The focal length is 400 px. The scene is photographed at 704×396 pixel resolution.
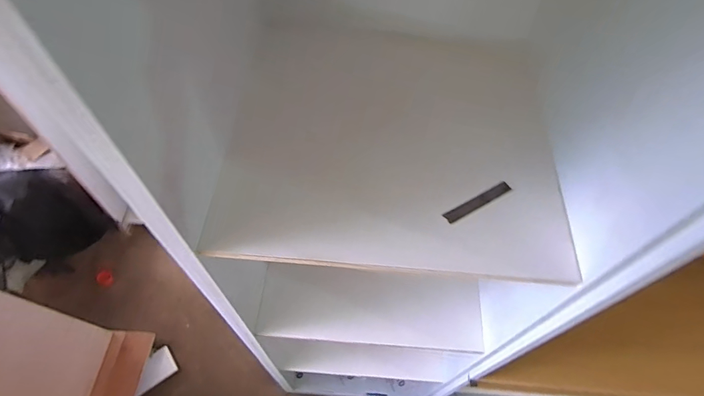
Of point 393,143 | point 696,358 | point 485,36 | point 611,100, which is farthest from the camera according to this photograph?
point 696,358

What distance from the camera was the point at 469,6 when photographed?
0.723 meters

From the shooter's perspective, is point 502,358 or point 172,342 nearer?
point 502,358

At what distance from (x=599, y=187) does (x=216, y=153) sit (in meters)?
0.580

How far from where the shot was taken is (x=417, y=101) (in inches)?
32.29

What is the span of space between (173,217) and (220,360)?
2.023 m

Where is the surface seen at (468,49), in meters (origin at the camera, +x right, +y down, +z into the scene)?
(0.223, -0.284, 0.762)

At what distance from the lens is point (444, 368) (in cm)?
148.6

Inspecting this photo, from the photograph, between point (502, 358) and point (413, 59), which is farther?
point (502, 358)

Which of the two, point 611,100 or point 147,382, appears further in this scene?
point 147,382

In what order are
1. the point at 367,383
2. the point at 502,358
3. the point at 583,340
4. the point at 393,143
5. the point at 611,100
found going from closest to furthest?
1. the point at 611,100
2. the point at 393,143
3. the point at 502,358
4. the point at 583,340
5. the point at 367,383

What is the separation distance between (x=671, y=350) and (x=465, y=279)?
0.872 metres

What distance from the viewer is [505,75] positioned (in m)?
0.761

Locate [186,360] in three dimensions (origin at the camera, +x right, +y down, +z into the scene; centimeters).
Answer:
(-94.0, 91.7, 226.0)

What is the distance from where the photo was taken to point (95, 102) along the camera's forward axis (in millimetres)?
360

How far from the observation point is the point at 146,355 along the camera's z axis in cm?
223.2

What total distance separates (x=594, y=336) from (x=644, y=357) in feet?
0.606

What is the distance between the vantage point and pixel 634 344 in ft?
4.849

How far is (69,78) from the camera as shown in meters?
0.327

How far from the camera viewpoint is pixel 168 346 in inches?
91.09

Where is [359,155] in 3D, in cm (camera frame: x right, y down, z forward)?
(1.5, -9.0, 84.9)

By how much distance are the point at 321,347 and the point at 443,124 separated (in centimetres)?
108.7

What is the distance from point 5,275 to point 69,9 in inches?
103.09
